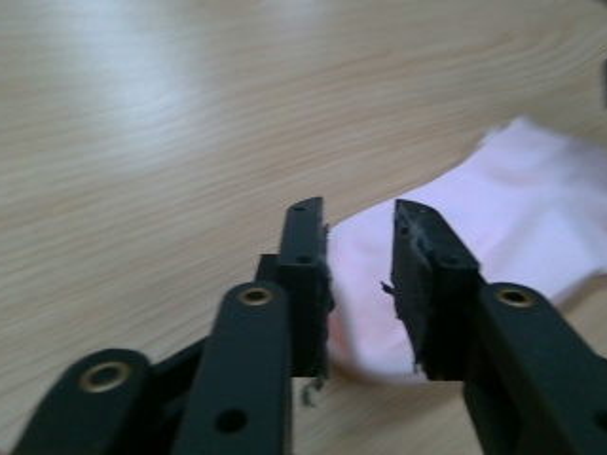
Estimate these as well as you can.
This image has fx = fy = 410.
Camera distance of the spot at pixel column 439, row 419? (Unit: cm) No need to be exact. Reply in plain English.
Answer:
13 centimetres or so.
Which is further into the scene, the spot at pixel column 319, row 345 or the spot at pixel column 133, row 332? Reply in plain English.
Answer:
The spot at pixel column 133, row 332 is further.
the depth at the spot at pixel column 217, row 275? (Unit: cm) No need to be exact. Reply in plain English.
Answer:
Looks like 15 centimetres.
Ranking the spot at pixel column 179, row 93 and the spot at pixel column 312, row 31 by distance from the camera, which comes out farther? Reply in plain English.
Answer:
The spot at pixel column 312, row 31, it's more distant.
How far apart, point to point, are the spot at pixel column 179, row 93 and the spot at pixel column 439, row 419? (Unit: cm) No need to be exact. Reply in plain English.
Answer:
19 centimetres
